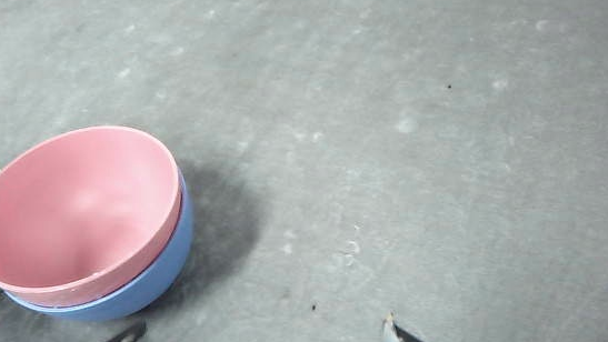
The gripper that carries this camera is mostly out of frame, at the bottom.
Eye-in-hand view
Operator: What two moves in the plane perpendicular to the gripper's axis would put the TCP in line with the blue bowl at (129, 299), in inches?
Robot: It's 3.5 inches left and 3.3 inches down.
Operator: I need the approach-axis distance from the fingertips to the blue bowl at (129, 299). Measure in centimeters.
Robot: Around 17.7 centimeters forward.
